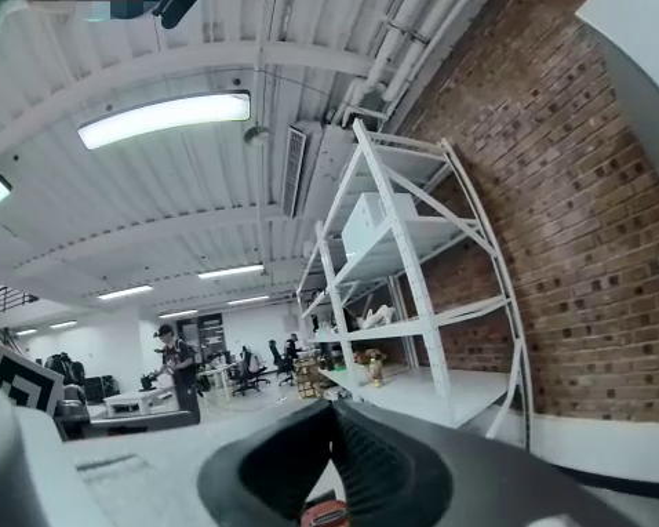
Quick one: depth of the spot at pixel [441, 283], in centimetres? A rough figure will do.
136 centimetres.

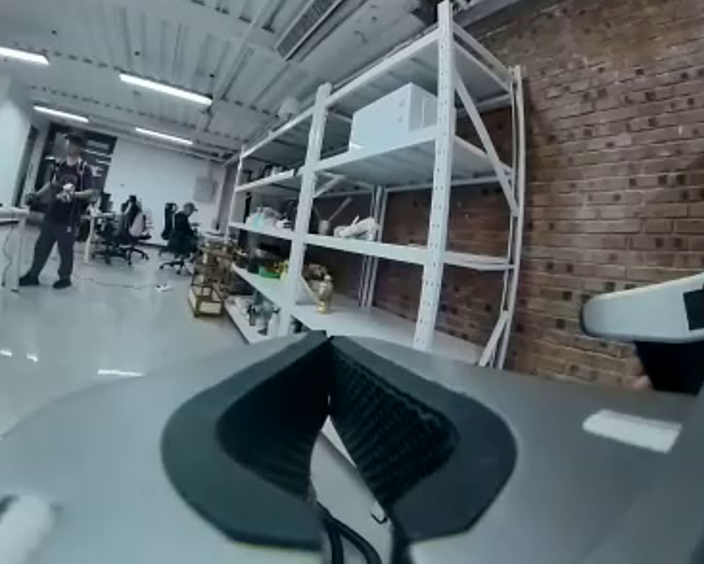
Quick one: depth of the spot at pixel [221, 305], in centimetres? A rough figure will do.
297 centimetres.

